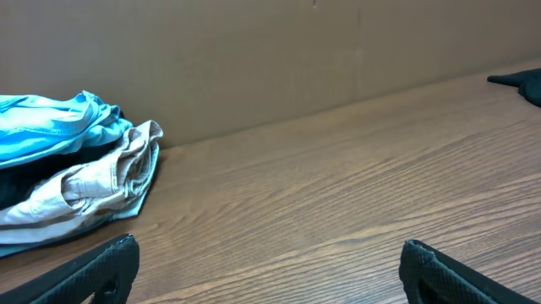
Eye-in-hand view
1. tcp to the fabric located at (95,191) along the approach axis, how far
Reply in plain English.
The fabric located at (95,191) lies ahead of the gripper tips, along the gripper axis, by 0.216m.
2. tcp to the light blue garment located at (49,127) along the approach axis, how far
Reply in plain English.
The light blue garment located at (49,127) lies ahead of the gripper tips, along the gripper axis, by 0.233m.
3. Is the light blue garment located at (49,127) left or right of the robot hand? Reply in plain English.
In this image, the light blue garment located at (49,127) sits on the gripper's left.
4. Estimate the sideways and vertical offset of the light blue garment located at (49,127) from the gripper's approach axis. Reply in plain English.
In the tool frame, pointing the fingers straight at the light blue garment located at (49,127) calls for a shift of 0.265m left and 0.043m down.
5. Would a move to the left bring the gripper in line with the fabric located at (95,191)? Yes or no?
yes
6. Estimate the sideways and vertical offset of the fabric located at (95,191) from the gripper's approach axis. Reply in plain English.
The sideways and vertical offset from the gripper's axis to the fabric located at (95,191) is 0.222m left and 0.123m down.
